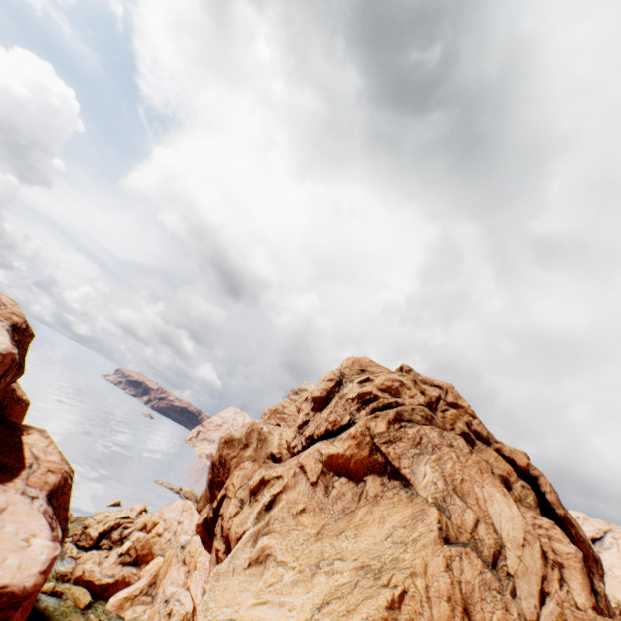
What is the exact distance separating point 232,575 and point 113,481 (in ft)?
238

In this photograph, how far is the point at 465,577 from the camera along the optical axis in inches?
708

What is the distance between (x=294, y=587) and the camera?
16.9 meters

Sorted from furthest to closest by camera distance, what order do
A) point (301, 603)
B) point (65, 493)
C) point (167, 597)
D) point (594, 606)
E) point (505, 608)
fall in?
point (167, 597) > point (65, 493) > point (594, 606) > point (505, 608) > point (301, 603)

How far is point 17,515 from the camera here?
68.9 feet

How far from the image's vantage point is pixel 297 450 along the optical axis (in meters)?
28.2

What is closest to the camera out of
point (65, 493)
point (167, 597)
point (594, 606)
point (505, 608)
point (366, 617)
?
point (366, 617)

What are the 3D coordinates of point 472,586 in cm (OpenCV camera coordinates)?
(912, 1574, 1787)

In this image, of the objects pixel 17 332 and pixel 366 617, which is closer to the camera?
pixel 366 617

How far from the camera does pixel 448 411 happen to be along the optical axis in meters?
32.0

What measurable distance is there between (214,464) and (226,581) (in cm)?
2503

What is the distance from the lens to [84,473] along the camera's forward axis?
2698 inches

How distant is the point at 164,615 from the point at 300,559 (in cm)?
2030

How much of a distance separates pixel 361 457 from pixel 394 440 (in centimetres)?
297

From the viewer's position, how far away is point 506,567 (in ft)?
65.1

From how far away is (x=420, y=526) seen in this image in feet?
64.0

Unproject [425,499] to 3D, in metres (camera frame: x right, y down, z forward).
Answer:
(7.88, 13.13, 21.73)

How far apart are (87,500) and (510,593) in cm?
6898

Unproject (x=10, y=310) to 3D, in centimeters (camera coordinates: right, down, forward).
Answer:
(-2935, 28, 3101)

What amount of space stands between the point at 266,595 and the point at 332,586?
3.56m

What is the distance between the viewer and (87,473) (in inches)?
2730

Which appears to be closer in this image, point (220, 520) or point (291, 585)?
point (291, 585)

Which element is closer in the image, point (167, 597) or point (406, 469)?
point (406, 469)
